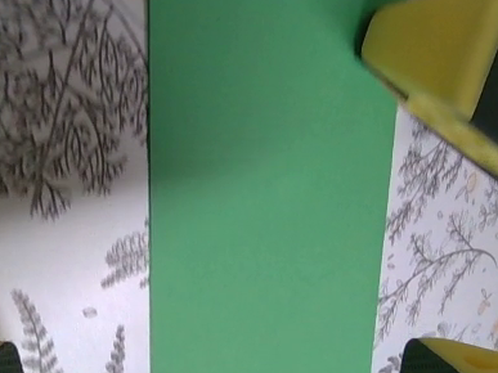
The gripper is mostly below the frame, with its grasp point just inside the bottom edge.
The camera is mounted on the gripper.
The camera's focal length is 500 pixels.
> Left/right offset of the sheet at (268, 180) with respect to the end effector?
right 1.6 cm
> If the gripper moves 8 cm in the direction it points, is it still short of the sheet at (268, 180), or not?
no
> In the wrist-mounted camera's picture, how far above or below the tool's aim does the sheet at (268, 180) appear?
up 1.2 cm
